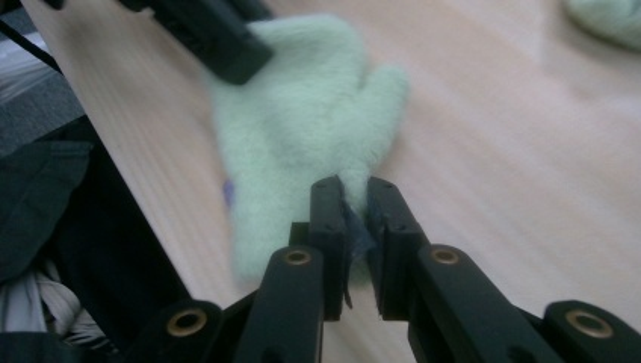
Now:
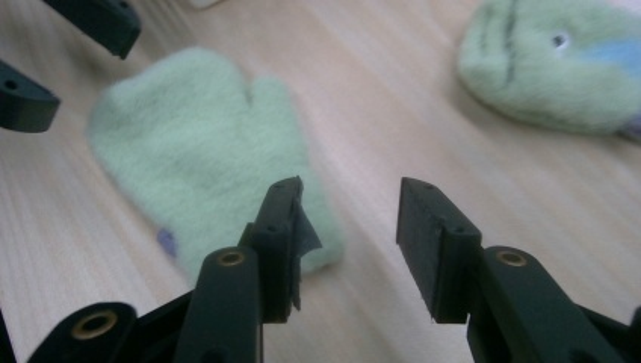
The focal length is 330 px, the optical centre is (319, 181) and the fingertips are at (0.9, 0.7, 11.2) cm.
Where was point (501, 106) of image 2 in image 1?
[625, 36]
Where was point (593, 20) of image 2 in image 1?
out of view
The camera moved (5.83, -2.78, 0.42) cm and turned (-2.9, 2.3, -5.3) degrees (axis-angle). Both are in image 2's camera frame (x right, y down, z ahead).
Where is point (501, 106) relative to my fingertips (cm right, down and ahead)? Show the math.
Match in image 1: (625, 36)
Lens distortion: small
Corrected for the turn = (625, 36) rotated by (2.9, -2.3, 5.3) degrees = (620, 50)
Shift in x = 620 − 501 = 119 px
Pixels from centre = 620 − 319 = 301 px
Depth = (focal length × move right − pixels from centre × move ahead) / shift = (330 × 5.83 − 301 × 0.42) / 119 = (1923.9 − 126.42) / 119 = 1797.48 / 119 = 15.1 cm
Right of the camera = (x − centre x) × depth / focal length = (501 − 319) × 15.1 / 330 = 8.3 cm
Down from the camera = (y − centre y) × depth / focal length = (106 − 181) × 15.1 / 330 = -3.4 cm
From the fingertips = (right, down, depth) − fingertips = (8.3, -3.4, 15.1) − (0.9, 0.7, 11.2) = (7.4, -4.1, 3.9) cm
Is that point where the fingertips would close? no
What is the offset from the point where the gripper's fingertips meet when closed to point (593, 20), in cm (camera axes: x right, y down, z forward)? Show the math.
Match in image 1: out of view, so can't triangulate
Depth ≈ 14.8 cm
Right of the camera = (x − centre x) × depth / focal length = (593 − 319) × 14.8 / 330 = 12.3 cm
Down from the camera = (y − centre y) × depth / focal length = (20 − 181) × 14.8 / 330 = -7.2 cm
From the fingertips = (right, down, depth) − fingertips = (12.3, -7.2, 14.8) − (0.9, 0.7, 11.2) = (11.4, -7.9, 3.6) cm
Is that point where the fingertips would close? no
